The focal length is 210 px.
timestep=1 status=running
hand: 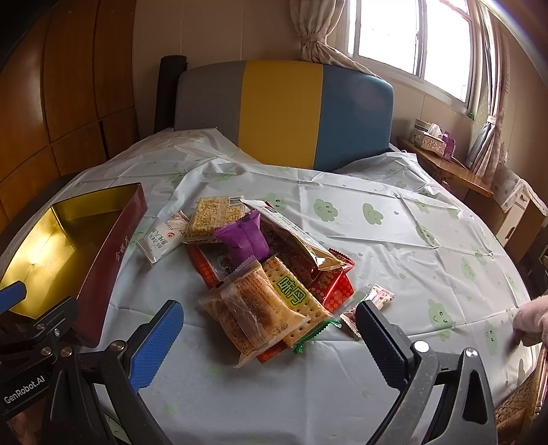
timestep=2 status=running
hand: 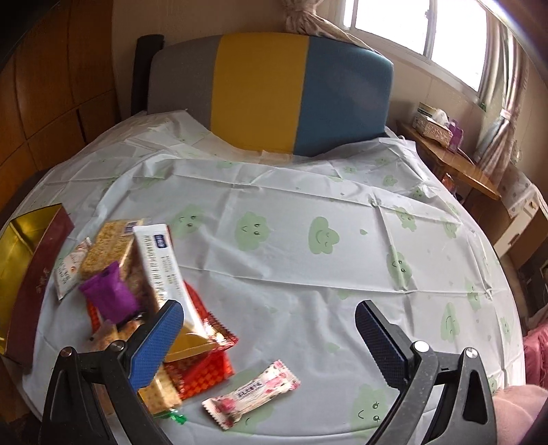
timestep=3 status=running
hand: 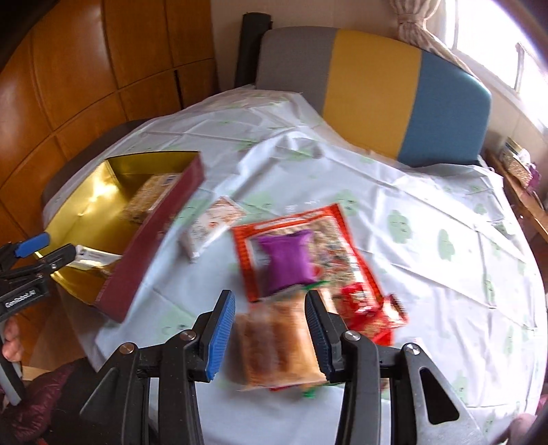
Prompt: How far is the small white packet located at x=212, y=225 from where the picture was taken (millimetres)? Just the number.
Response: 256

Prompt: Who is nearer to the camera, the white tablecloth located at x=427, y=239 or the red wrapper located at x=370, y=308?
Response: red wrapper

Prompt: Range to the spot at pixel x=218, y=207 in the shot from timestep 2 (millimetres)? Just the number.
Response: 308

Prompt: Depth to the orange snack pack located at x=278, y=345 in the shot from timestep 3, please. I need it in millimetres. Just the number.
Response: 156

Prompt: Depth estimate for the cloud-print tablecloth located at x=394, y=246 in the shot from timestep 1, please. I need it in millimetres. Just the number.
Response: 308

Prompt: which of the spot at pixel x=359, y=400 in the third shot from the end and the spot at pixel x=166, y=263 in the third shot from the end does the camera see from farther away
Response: spot at pixel x=166, y=263 in the third shot from the end

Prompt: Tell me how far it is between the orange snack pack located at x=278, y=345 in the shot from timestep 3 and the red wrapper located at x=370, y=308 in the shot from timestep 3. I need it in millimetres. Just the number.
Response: 100

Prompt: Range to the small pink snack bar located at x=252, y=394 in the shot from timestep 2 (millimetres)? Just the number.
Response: 144

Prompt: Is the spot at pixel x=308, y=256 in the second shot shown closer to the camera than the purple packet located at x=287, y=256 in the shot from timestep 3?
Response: No

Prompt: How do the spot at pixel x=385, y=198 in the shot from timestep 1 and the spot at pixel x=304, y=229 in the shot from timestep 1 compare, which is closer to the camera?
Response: spot at pixel x=304, y=229 in the shot from timestep 1

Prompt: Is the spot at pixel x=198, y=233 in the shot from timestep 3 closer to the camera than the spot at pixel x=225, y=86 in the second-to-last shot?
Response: Yes

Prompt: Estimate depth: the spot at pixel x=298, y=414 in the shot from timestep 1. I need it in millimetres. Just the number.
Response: 132

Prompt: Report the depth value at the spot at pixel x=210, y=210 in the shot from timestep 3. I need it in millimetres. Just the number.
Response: 265

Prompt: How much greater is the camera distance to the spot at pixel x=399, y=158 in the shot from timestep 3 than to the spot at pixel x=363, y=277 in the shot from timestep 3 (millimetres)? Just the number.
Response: 526

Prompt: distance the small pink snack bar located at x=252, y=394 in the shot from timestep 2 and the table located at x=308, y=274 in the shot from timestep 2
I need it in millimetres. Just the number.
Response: 151

